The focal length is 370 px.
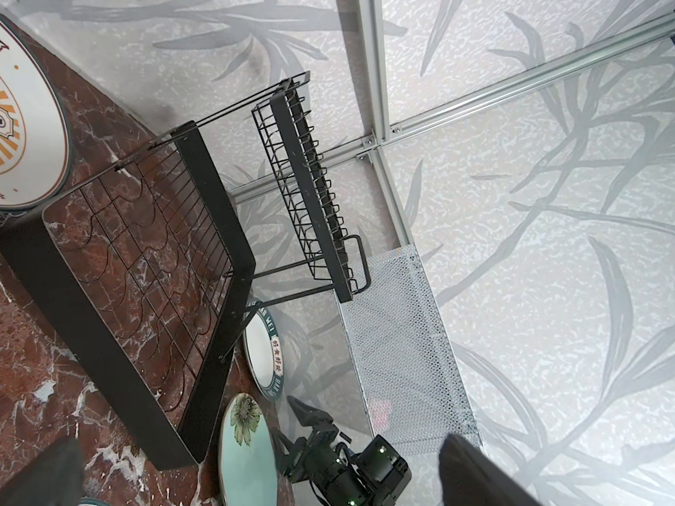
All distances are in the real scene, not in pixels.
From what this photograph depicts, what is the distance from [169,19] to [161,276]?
33.0 centimetres

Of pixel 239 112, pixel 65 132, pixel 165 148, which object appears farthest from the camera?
pixel 239 112

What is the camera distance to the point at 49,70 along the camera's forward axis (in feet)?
1.221

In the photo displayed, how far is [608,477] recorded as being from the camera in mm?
759

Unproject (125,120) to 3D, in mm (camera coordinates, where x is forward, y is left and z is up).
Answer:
(505, 323, 189)

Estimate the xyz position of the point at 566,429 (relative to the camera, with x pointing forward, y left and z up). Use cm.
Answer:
(78.0, -39.9, -29.8)

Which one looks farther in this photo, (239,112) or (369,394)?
(369,394)

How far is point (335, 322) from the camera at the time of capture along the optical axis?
34.34 inches

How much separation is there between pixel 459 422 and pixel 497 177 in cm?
47.7

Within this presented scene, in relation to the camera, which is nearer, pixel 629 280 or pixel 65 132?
pixel 65 132

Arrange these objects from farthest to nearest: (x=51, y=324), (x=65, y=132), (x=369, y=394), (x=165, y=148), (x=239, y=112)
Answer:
1. (x=369, y=394)
2. (x=239, y=112)
3. (x=165, y=148)
4. (x=65, y=132)
5. (x=51, y=324)

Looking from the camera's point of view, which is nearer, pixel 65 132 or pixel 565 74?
pixel 65 132

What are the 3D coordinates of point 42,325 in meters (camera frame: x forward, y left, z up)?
(0.290, 0.268, -0.062)

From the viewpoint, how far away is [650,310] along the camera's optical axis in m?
0.796

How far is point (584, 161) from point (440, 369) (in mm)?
485

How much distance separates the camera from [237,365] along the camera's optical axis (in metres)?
0.664

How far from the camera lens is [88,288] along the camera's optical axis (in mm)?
352

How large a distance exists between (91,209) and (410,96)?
66.5 centimetres

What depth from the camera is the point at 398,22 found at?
61.9 centimetres

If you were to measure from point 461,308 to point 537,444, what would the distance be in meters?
0.255

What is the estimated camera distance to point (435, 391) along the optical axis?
0.791 metres

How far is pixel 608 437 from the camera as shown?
769 mm

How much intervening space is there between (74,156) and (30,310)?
0.189m
